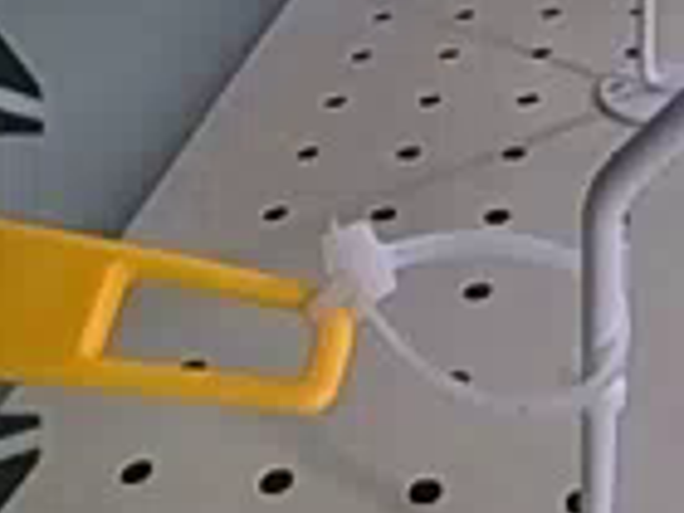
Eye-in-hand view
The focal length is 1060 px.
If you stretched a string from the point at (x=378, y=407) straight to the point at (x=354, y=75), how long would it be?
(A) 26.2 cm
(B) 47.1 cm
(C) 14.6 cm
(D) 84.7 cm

(C)

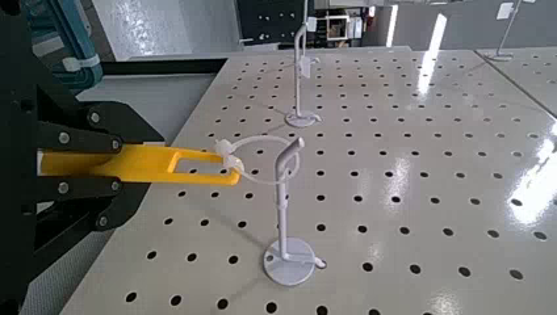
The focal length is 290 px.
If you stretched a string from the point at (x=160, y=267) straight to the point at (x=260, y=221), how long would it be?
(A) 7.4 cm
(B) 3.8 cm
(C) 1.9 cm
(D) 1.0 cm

(A)

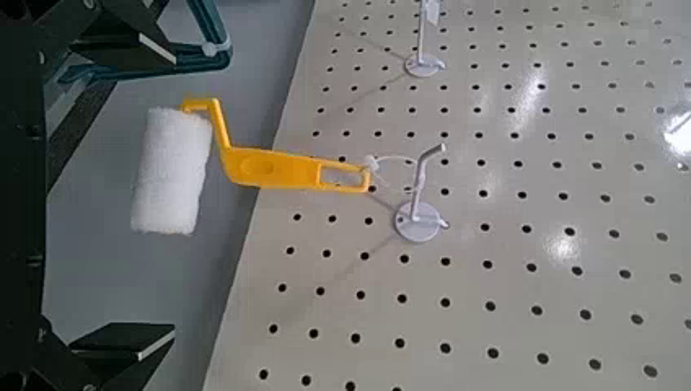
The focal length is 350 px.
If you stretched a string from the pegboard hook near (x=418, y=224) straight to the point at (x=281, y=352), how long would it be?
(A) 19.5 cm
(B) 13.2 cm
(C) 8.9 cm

(B)

